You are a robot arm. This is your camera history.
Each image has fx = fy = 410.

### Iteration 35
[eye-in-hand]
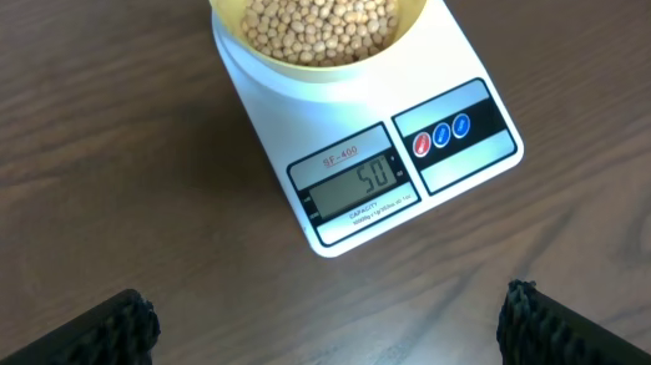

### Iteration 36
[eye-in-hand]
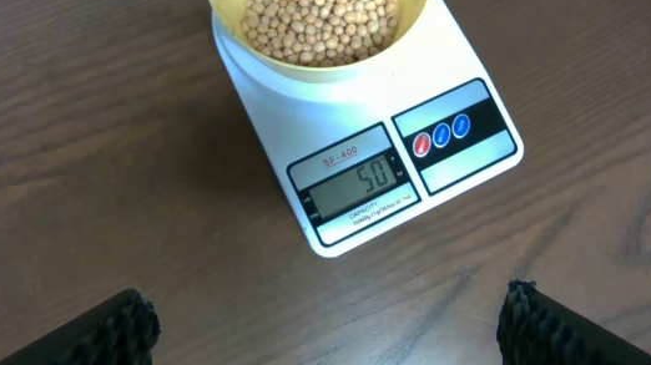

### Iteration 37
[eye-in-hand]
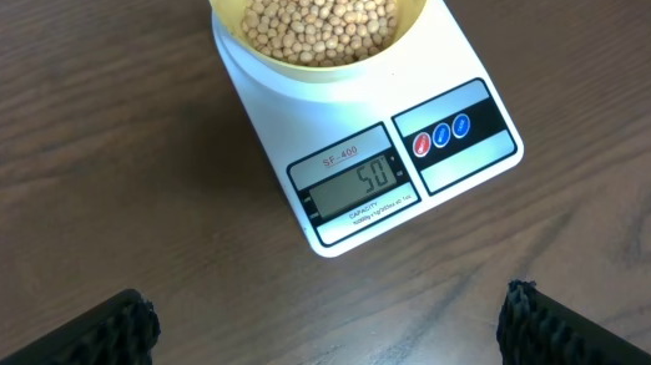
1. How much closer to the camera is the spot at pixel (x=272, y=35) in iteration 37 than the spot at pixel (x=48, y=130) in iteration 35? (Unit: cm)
3.5 cm
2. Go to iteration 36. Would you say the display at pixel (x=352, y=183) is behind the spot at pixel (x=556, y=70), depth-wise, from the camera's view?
nope
